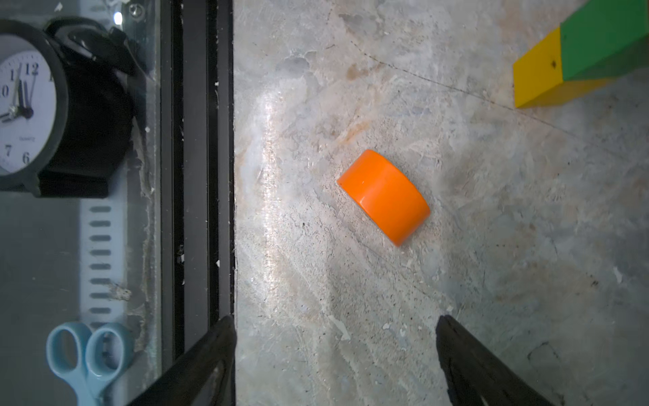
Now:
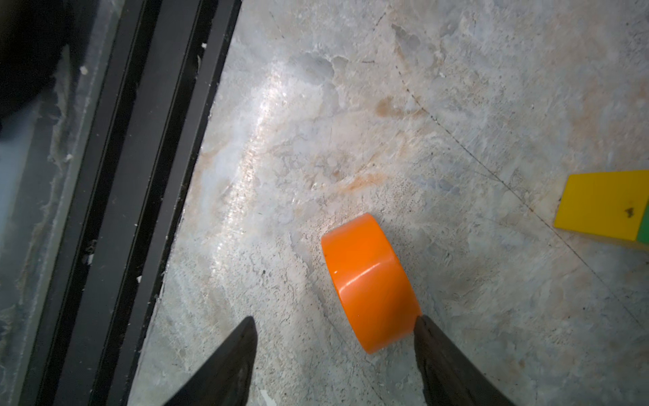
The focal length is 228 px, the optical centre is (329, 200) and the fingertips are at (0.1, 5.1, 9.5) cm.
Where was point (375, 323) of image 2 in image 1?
[398, 222]
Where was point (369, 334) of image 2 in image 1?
[395, 230]
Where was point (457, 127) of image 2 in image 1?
[411, 64]
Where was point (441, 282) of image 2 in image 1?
[440, 184]
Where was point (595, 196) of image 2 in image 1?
[532, 68]
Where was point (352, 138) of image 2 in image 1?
[336, 103]
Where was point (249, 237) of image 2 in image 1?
[285, 202]
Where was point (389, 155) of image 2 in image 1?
[367, 104]
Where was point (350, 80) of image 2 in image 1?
[322, 64]
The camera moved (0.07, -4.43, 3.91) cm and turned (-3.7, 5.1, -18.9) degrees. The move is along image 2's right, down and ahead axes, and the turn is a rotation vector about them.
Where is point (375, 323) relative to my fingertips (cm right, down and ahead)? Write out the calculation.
Same point in image 1: (398, 222)
Lens distortion: small
Corrected for the turn = (398, 222) rotated by (3.7, -5.1, 18.9) degrees = (368, 224)
Disparity in y = 224 − 323 = -99 px
Pixels from centre = 224 − 200 = 24 px
Depth = (focal length × move down − pixels from centre × move ahead) / disparity = (228 × (-4.43) − 24 × 3.91) / (-99) = (-1010.04 − 93.84) / (-99) = -1103.88 / (-99) = 11.2 cm
Right of the camera ≈ 2.2 cm
Down from the camera ≈ 5.7 cm
From the fingertips = (right, down, depth) − fingertips = (2.2, 5.7, 11.2) − (0.1, 5.1, 9.5) = (2.1, 0.6, 1.7) cm
Between the fingers? maybe
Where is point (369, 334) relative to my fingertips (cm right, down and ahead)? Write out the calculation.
Same point in image 1: (395, 230)
Lens distortion: small
Corrected for the turn = (395, 230) rotated by (3.7, -5.1, 18.9) degrees = (363, 231)
Disparity in y = 231 − 334 = -103 px
Pixels from centre = 231 − 200 = 31 px
Depth = (focal length × move down − pixels from centre × move ahead) / disparity = (228 × (-4.43) − 31 × 3.91) / (-103) = (-1010.04 − 121.21) / (-103) = -1131.25 / (-103) = 11.0 cm
Right of the camera ≈ 1.9 cm
Down from the camera ≈ 6.0 cm
From the fingertips = (right, down, depth) − fingertips = (1.9, 6.0, 11.0) − (0.1, 5.1, 9.5) = (1.8, 0.9, 1.5) cm
Between the fingers? maybe
